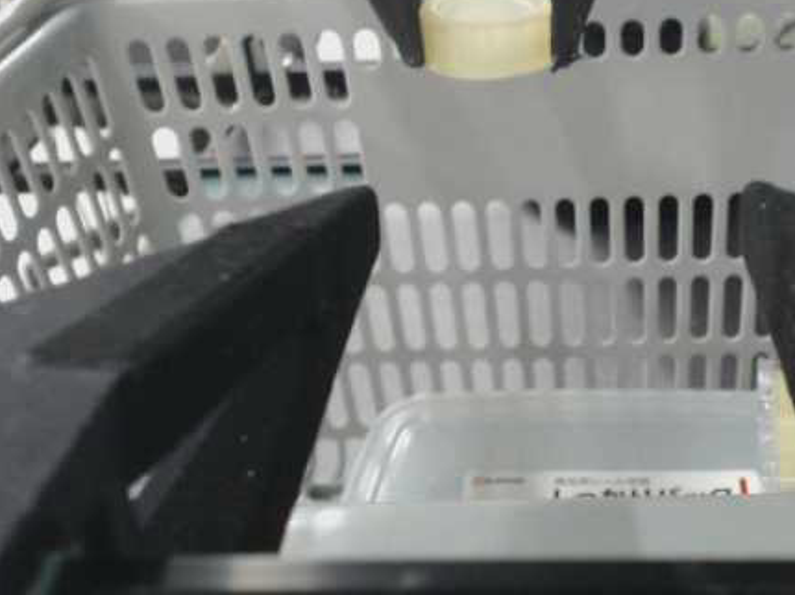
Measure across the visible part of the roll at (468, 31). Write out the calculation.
Actual span ≈ 2.9 cm
Edge pixels: (424, 31), (548, 31)
Apparent span = 548 − 424 = 124 px
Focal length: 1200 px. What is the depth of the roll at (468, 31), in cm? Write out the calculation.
Distance = focal length × actual span / apparent span = 1200 × 2.9 / 124 = 28.1 cm
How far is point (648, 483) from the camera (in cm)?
40.3
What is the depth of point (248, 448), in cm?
12.5
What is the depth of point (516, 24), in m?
0.278
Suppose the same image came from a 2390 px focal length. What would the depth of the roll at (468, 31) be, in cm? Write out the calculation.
Distance = focal length × actual span / apparent span = 2390 × 2.9 / 124 = 55.9 cm
